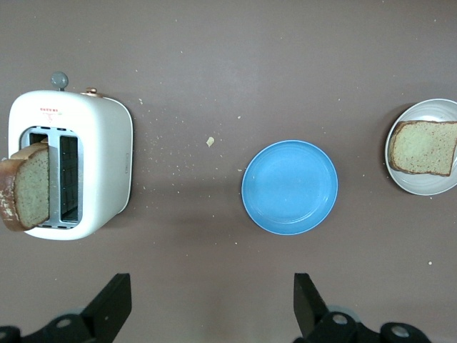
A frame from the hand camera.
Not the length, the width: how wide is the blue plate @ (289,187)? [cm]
19.8 cm
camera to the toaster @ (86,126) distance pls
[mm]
390 mm
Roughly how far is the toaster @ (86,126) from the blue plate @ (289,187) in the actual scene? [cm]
39.1 cm
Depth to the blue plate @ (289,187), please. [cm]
58.1 cm
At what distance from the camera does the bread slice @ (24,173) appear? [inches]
13.6 in
